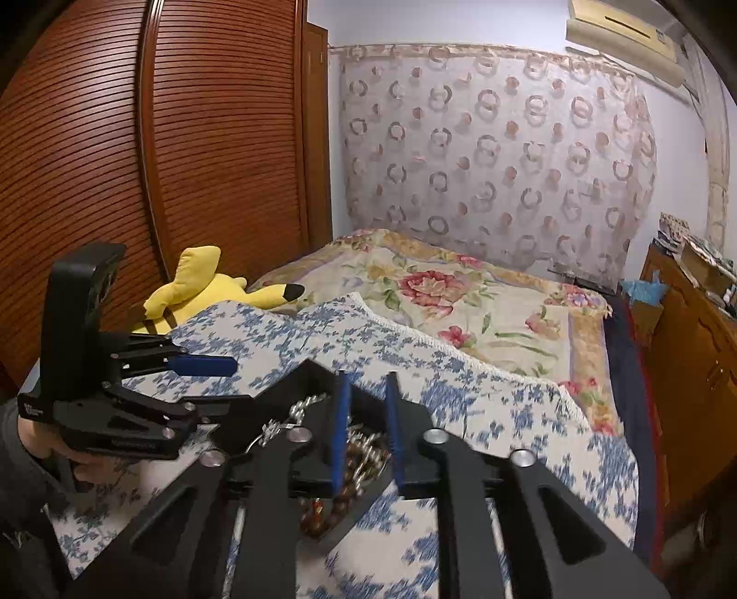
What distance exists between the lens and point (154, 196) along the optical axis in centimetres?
62.3

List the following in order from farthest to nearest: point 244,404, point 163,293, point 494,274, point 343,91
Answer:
point 343,91 → point 494,274 → point 163,293 → point 244,404

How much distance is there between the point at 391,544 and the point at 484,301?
0.95 m

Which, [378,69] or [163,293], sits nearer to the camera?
[163,293]

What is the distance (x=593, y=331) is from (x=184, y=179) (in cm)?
150.7

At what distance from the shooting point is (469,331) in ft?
2.75

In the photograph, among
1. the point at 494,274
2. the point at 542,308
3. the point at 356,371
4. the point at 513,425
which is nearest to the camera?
the point at 513,425

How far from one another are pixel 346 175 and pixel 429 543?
7.629 feet

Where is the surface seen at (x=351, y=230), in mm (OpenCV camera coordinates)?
(-134, -683, 2339)

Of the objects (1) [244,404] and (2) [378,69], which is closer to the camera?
(1) [244,404]

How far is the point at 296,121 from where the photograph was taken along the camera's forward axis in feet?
3.35

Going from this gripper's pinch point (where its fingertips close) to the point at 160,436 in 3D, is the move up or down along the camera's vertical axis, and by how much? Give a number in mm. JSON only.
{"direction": "down", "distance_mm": 28}

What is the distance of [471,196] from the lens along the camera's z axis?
173.4 cm

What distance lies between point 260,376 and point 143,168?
2.525 ft

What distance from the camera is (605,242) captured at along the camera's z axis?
134.1 cm

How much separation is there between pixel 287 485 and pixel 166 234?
934mm

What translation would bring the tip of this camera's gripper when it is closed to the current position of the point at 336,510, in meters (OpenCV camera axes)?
(-0.026, 0.124, 0.057)

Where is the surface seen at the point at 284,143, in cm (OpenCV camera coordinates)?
(-35.4, -71.7, 102.9)

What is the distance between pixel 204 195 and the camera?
2.603ft

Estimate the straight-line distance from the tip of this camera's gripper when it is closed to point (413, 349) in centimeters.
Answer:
63.3

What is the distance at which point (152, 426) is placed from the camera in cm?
10.9

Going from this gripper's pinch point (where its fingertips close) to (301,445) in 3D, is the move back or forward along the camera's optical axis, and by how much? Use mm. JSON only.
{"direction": "back", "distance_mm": 54}

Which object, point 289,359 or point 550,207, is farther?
point 550,207

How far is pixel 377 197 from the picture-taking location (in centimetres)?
207.6

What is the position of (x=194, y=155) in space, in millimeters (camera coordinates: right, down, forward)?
(-563, -507, 698)

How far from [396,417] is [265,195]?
1.16 meters

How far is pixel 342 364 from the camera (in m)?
0.34
